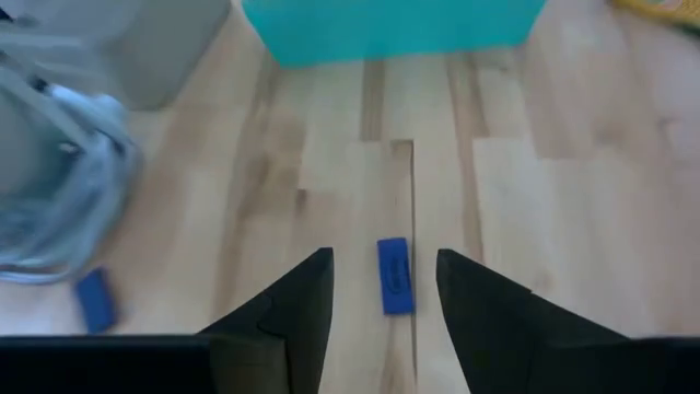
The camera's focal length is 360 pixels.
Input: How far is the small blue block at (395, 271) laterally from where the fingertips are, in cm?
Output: 1.5 cm to the right.
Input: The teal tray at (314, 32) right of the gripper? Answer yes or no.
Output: No
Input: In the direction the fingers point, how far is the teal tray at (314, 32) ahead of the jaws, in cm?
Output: Something like 24.5 cm.
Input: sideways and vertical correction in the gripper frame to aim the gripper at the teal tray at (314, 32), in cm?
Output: Move 4.5 cm to the left and 8.8 cm up.
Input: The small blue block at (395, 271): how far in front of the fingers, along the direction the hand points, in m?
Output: Something like 0.093 m.
